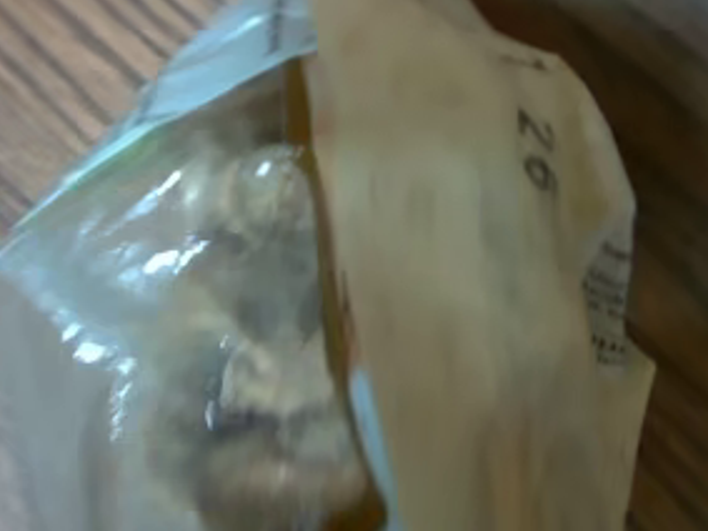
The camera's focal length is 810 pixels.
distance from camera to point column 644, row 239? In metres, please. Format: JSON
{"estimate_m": 0.129}
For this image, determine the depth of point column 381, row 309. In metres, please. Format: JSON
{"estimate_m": 0.081}
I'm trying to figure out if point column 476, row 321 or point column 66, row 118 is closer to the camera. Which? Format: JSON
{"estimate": "point column 476, row 321"}
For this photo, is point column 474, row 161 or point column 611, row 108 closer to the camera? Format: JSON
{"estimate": "point column 474, row 161"}
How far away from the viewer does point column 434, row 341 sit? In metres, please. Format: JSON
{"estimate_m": 0.082}
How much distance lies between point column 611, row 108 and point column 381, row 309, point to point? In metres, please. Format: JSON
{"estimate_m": 0.065}
